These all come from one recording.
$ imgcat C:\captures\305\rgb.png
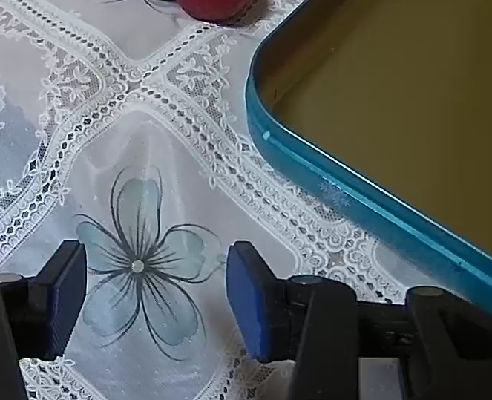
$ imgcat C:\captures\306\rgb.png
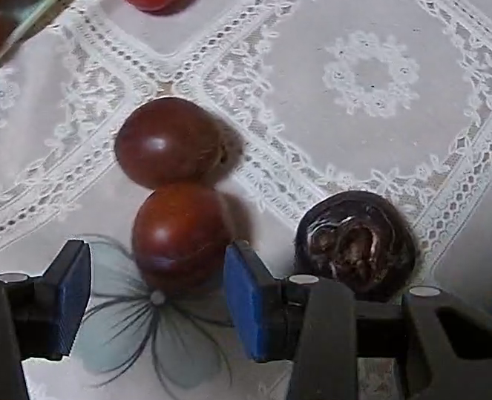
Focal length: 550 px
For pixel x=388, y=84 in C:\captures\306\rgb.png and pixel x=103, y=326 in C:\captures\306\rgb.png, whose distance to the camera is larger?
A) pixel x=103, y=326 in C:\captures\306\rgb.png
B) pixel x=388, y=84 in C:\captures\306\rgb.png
B
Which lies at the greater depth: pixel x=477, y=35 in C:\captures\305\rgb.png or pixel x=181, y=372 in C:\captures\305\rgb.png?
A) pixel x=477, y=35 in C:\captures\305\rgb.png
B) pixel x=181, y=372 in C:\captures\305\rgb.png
A
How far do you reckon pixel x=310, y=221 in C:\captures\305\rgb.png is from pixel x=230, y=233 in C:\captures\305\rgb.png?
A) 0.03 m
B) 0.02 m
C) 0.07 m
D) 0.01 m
A
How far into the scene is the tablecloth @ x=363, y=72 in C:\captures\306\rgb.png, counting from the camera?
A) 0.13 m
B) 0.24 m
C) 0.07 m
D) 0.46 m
B
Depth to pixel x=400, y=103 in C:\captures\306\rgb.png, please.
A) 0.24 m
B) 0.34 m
A
